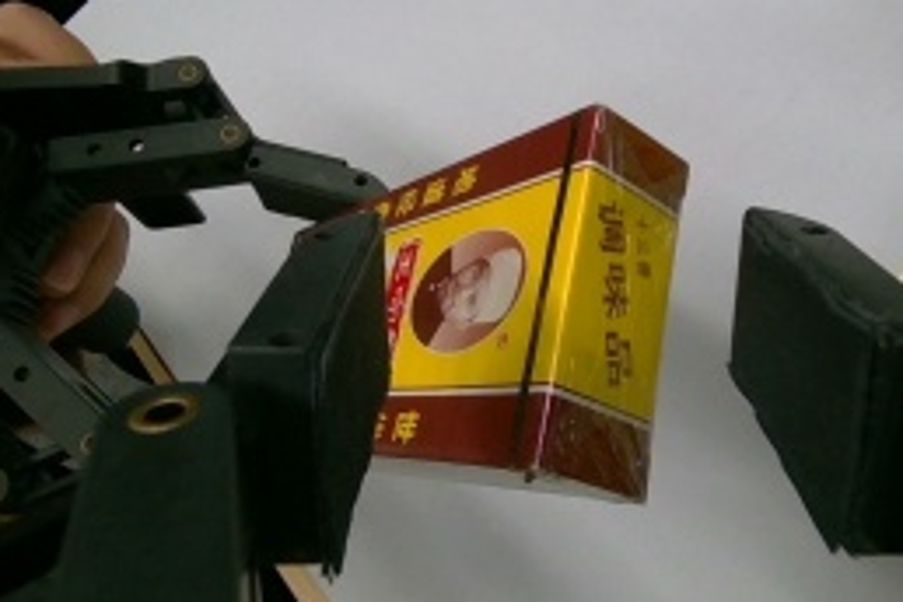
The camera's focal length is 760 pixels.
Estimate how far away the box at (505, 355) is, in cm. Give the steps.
Real span ≈ 6.0 cm
Endpoints: (490, 479), (535, 132)
Span in the image = √((535 − 490)² + (479 − 132)²) = 350 px
Depth = focal length × real span / span in the image = 760 × 6.0 / 350 = 13.0 cm
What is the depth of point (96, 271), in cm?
22.7
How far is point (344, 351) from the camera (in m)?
0.080
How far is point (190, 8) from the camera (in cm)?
47.9
